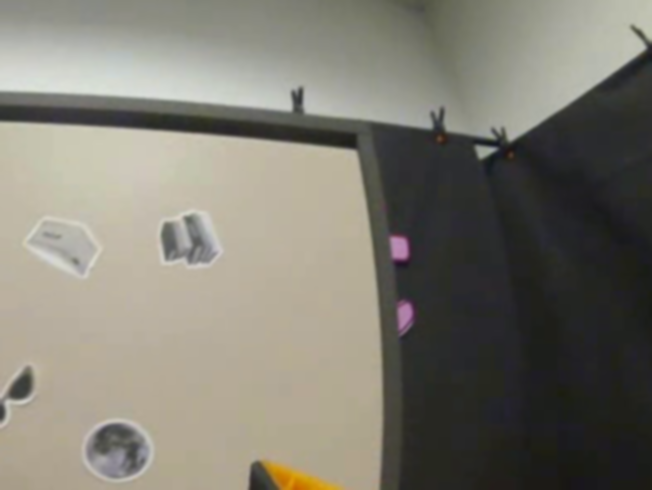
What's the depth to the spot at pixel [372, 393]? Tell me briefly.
Estimated at 0.397 meters.
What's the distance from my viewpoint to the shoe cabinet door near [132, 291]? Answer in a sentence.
I'd say 0.350 meters.
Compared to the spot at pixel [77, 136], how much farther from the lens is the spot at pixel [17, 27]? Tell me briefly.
Roughly 0.943 meters farther from the camera.
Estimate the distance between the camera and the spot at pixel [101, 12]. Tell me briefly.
Depth: 1.476 meters.
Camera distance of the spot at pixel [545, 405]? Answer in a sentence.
It's 1.089 meters away.
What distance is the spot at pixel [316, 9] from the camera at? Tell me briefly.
1.904 meters, roughly.
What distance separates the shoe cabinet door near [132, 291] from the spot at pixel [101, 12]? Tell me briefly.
1.530 meters
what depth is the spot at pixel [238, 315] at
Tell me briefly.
Around 0.376 meters.
